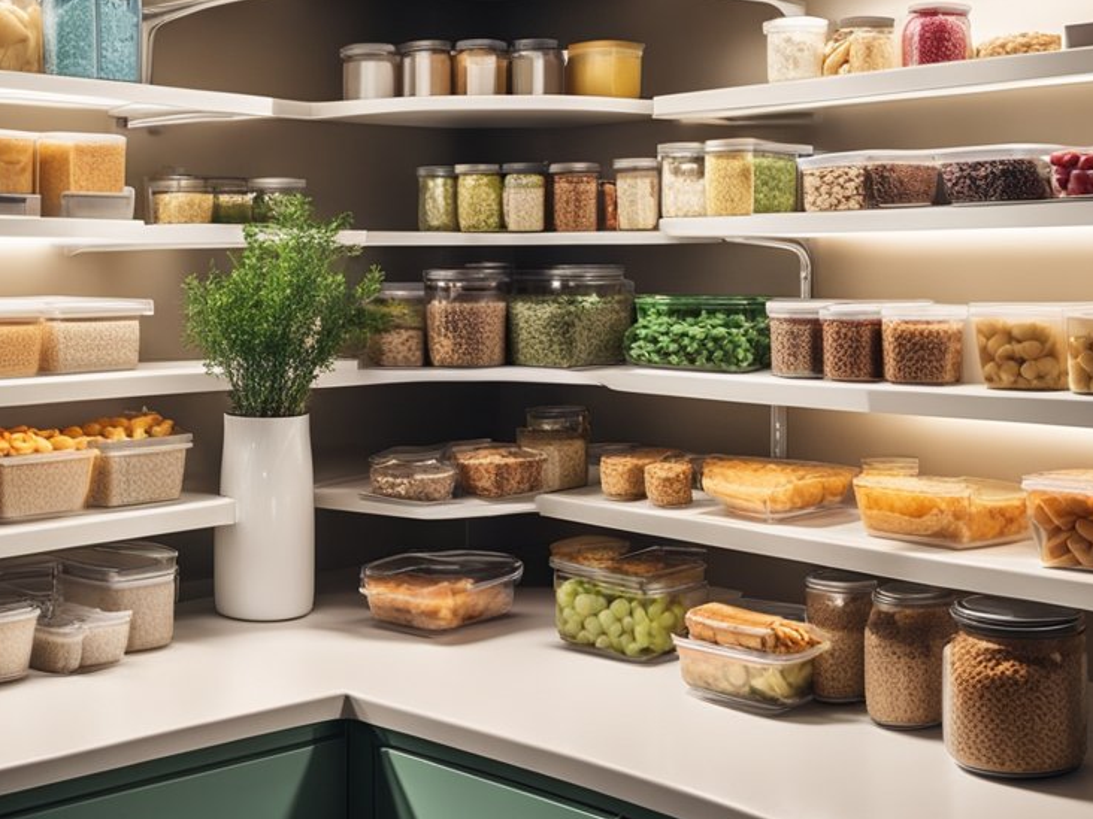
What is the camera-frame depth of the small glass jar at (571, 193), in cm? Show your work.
Opposite edges: (574, 162), (574, 232)
Real span across the view ≈ 15.3 cm
Apparent span = 232 - 162 = 70 px
Focal length ≈ 1510 px
Distance = focal length · real span / apparent span = 1510 · 15.3 / 70 = 330.0 cm
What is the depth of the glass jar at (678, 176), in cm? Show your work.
Opposite edges: (679, 142), (684, 218)
Real span across the view ≈ 15.3 cm
Apparent span = √((684 - 679)² + (218 - 142)²) = 76 px
Distance = focal length · real span / apparent span = 1510 · 15.3 / 76 = 304.0 cm
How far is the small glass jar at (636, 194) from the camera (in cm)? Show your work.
Opposite edges: (635, 157), (638, 231)
Real span across the view ≈ 15.6 cm
Apparent span = √((638 - 635)² + (231 - 157)²) = 74 px
Distance = focal length · real span / apparent span = 1510 · 15.6 / 74 = 318.3 cm
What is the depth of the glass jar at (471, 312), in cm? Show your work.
Opposite edges: (466, 268), (466, 368)
Real span across the view ≈ 21.9 cm
Apparent span = 368 - 268 = 100 px
Distance = focal length · real span / apparent span = 1510 · 21.9 / 100 = 330.7 cm
